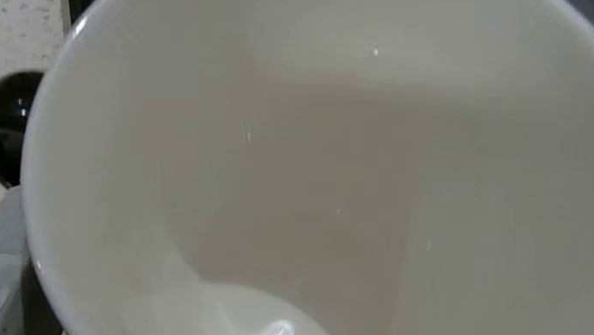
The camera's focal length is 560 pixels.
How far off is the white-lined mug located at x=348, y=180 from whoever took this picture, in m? ~0.136 metres
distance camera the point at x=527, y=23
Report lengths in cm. ~10.1 centimetres
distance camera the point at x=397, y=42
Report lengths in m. ~0.117 metres
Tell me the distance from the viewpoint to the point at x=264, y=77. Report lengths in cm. ~12.4 centimetres
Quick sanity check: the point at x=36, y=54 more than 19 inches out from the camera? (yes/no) no
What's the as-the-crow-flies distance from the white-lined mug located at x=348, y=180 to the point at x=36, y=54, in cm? ~15.9 centimetres
